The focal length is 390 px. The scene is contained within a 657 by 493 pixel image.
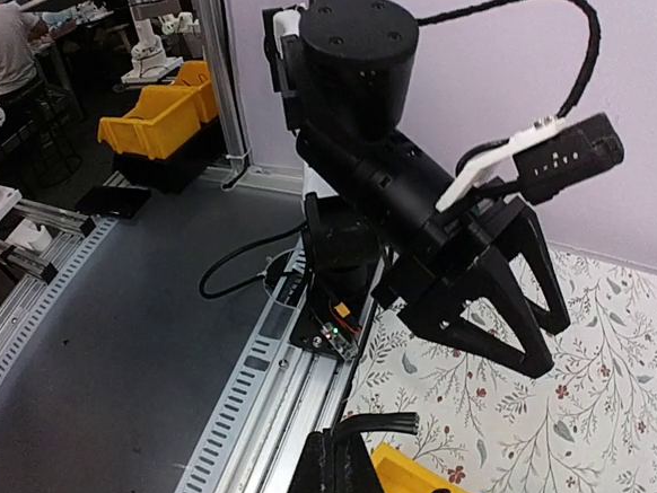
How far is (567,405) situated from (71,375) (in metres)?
0.620

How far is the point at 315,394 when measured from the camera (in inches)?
15.74

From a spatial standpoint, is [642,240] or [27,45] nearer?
[642,240]

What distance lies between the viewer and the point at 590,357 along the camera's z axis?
39.8 centimetres

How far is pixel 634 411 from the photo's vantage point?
0.339 meters

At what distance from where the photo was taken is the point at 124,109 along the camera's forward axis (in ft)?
9.170

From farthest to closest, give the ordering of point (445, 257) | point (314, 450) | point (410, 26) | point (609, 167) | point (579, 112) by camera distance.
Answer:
1. point (579, 112)
2. point (445, 257)
3. point (410, 26)
4. point (609, 167)
5. point (314, 450)

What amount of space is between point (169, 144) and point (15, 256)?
35.9 centimetres

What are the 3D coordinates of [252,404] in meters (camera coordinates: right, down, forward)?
(-0.084, 0.173, 0.393)

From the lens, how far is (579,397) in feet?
1.199

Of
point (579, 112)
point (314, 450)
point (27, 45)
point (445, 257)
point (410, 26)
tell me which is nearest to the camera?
point (314, 450)

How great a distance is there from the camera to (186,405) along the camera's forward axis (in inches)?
15.42

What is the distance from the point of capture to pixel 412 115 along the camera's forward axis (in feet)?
1.729

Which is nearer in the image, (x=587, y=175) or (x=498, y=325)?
(x=587, y=175)

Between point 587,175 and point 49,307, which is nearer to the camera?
point 587,175

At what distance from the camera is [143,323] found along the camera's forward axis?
469mm

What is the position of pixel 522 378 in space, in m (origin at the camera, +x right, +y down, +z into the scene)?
(0.226, 0.154, 0.392)

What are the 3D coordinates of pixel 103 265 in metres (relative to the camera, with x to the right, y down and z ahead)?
(-0.360, 0.030, 0.543)

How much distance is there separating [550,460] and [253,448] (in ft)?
1.049

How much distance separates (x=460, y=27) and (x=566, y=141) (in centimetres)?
36.0

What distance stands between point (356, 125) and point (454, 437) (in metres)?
0.333

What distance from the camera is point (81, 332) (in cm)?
45.8

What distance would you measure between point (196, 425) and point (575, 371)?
45.0 cm
